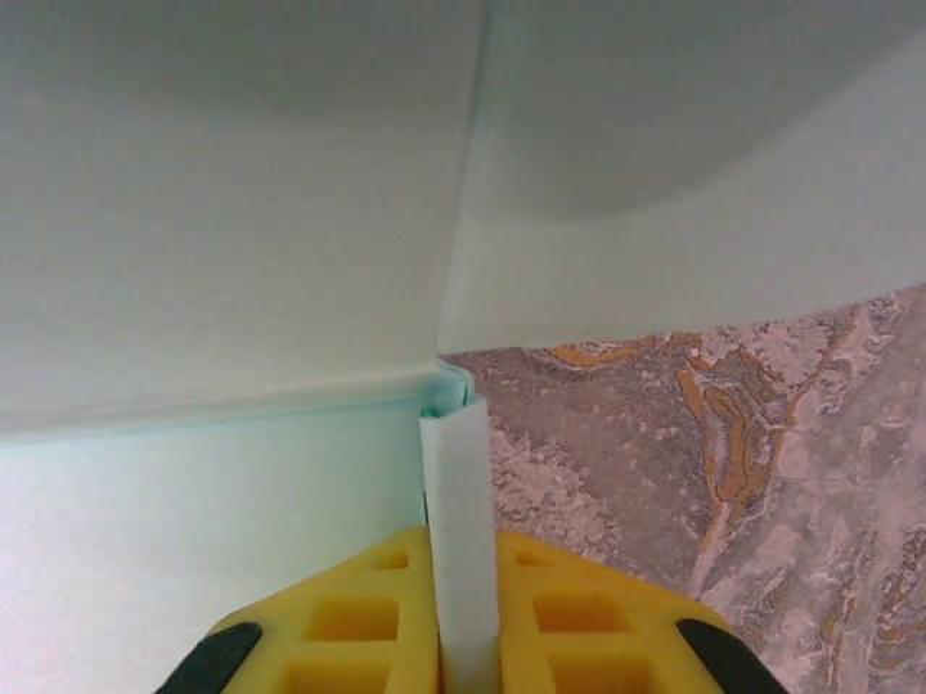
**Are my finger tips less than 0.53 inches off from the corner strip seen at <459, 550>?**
nope

